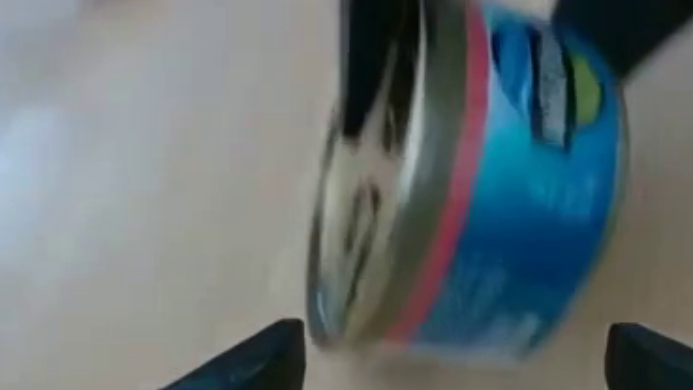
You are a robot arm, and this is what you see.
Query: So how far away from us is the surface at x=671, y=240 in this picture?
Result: 16.5 cm
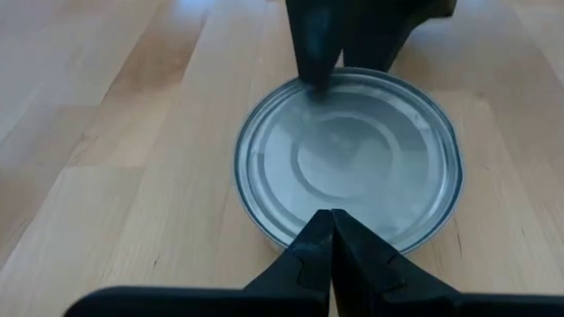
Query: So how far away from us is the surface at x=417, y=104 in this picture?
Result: 12.9 cm
